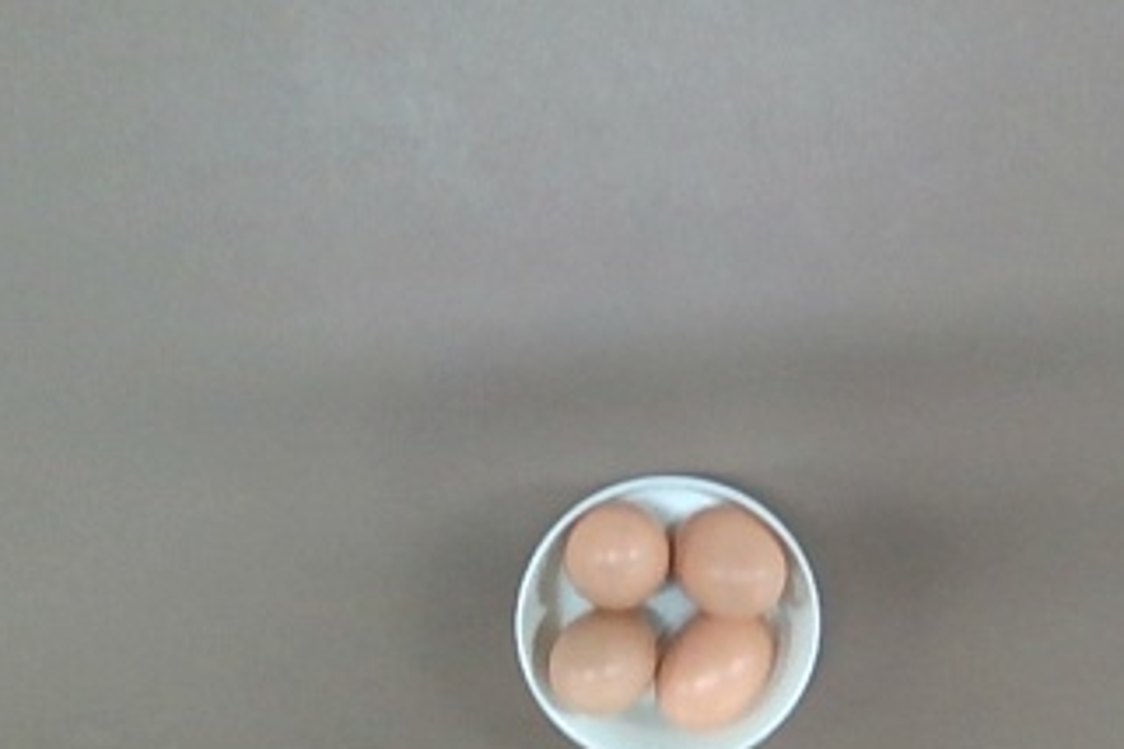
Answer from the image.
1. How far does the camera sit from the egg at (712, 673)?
0.531 m
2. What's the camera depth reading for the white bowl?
0.543 m
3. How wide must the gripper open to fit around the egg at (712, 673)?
0.043 m
